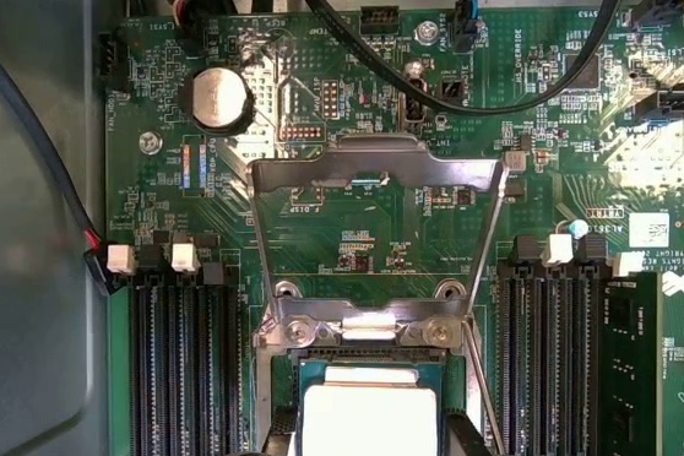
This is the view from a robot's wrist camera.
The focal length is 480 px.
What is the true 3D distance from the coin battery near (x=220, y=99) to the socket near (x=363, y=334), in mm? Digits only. 91
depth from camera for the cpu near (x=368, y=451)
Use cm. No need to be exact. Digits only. 15
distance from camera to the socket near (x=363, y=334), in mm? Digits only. 157
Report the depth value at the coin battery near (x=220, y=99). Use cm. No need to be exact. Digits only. 16
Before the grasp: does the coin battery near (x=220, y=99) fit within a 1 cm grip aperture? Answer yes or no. No
